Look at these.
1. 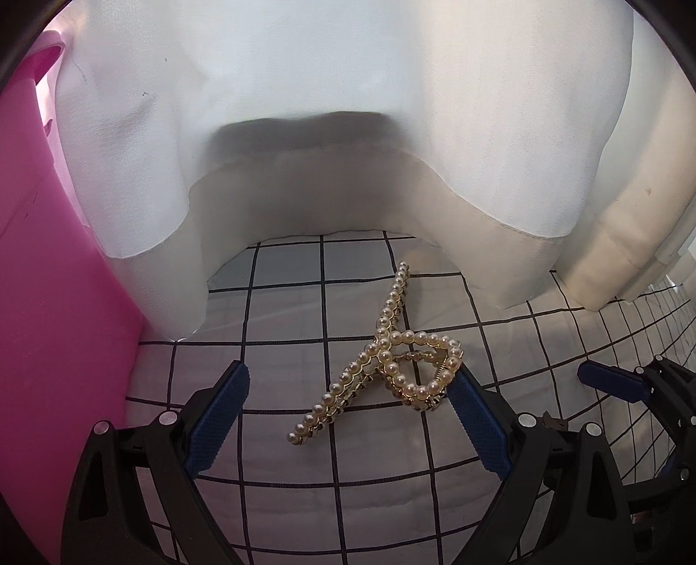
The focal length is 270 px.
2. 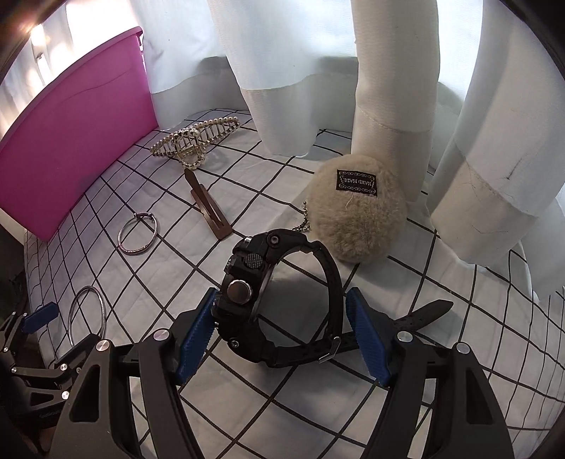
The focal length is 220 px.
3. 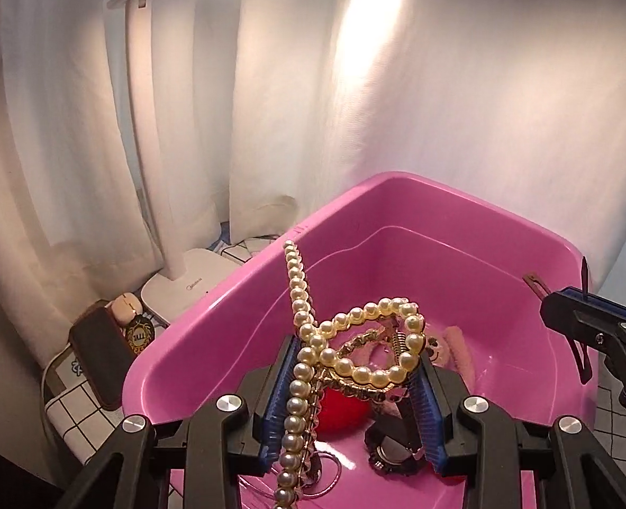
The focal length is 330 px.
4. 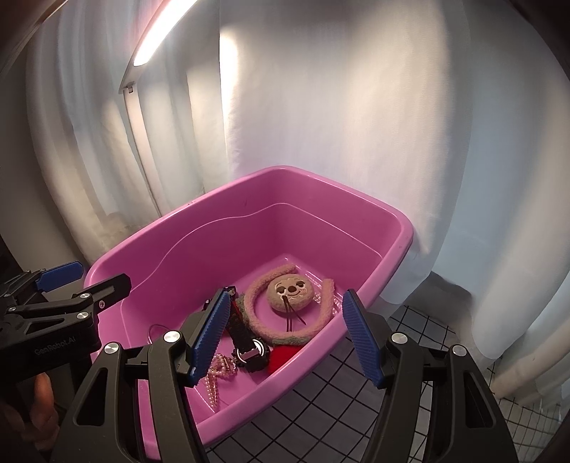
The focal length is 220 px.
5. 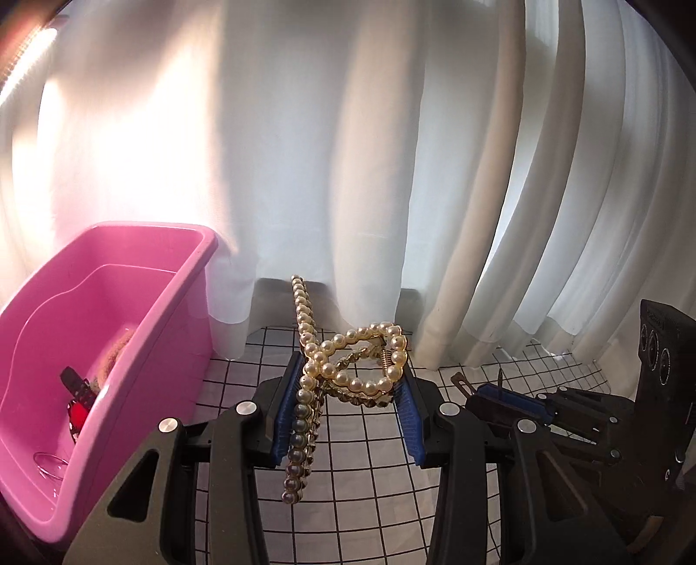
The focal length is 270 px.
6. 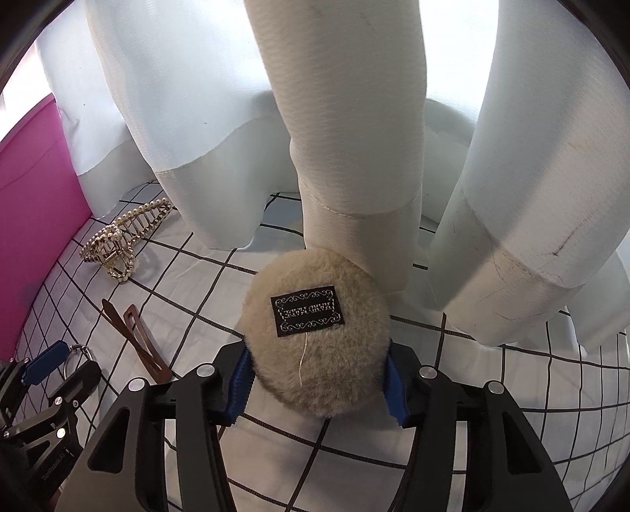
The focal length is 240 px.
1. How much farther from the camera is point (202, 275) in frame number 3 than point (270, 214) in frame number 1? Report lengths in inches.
11.3
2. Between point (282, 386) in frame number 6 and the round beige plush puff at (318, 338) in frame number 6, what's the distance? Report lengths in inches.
0.9
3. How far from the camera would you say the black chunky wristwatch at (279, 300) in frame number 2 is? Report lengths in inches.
5.2
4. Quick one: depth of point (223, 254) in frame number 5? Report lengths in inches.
11.2
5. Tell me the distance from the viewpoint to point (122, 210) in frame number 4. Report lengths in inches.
17.3
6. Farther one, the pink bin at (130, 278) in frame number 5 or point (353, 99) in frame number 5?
pink bin at (130, 278) in frame number 5
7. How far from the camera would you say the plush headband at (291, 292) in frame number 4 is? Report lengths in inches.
13.8
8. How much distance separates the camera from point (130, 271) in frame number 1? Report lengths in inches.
3.8
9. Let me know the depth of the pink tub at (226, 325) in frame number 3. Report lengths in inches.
8.3
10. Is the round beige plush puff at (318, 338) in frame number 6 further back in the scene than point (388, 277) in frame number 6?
no
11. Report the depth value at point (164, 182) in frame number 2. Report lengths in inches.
8.0
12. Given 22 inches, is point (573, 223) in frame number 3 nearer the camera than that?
yes
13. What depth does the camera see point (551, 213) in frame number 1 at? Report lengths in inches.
3.6
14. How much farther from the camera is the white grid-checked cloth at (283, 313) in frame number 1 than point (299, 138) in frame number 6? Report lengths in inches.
3.4
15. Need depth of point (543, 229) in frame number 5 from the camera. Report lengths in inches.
10.7
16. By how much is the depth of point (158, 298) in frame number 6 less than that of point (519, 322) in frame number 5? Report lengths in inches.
11.3
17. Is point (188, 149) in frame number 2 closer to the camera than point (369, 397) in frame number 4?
yes
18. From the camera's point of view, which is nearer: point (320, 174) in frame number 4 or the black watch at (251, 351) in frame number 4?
black watch at (251, 351) in frame number 4
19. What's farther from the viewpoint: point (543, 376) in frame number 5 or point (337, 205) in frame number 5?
point (543, 376) in frame number 5
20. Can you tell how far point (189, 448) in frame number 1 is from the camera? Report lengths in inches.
2.3
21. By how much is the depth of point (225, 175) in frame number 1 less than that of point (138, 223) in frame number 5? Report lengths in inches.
5.0
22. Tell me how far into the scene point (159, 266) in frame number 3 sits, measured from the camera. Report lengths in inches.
17.5
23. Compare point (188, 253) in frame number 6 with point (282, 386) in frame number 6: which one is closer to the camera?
point (282, 386) in frame number 6
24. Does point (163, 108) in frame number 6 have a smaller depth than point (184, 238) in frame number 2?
yes
